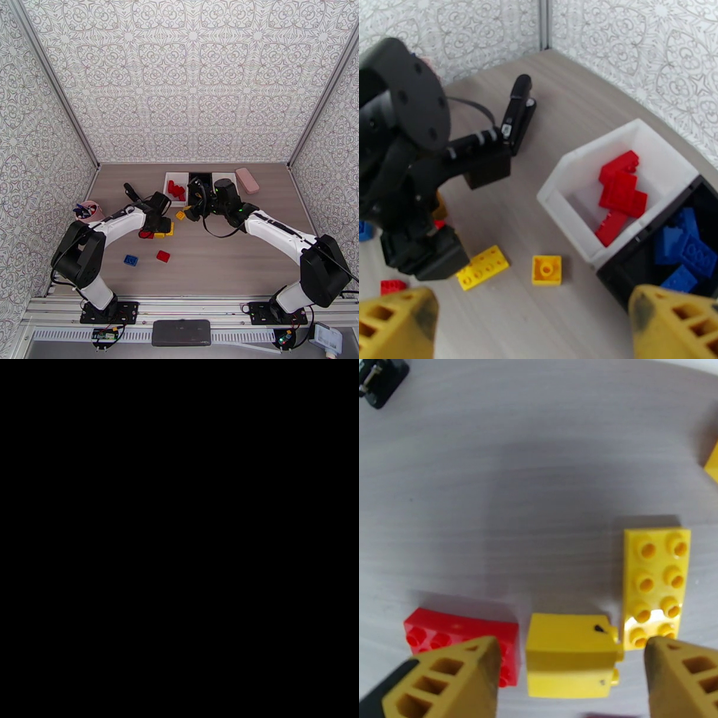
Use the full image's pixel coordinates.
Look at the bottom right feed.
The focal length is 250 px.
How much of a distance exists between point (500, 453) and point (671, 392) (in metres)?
0.091

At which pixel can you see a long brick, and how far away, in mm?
(656, 586), 105 mm

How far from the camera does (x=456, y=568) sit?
122 millimetres

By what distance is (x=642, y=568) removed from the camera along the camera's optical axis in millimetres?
104

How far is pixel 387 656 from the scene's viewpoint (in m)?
0.145

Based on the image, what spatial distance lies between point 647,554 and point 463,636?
0.095 metres

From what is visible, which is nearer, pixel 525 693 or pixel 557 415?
pixel 557 415

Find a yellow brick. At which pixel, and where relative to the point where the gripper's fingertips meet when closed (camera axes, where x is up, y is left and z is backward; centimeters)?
(568, 663), offset (-0.7, 0.2, -0.1)

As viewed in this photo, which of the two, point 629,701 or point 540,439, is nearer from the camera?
point 540,439

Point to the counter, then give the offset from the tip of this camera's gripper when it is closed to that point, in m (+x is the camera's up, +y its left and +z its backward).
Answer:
(497,466), offset (0.078, 0.033, -0.019)

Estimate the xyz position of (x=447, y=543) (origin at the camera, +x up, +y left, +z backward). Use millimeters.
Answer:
(-3, 47, -119)

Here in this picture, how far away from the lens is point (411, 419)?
4.24 inches

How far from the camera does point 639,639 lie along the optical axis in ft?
0.368

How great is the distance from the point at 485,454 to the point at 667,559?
0.321 ft

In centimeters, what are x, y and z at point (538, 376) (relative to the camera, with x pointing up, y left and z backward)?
(7.7, 0.2, -9.9)

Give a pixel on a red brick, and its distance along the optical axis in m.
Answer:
[453, 631], 0.111 m

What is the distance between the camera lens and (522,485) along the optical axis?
11.0 cm

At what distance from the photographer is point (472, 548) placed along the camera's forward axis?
11.8 cm

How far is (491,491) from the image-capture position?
0.367ft

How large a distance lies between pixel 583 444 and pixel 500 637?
0.321 ft
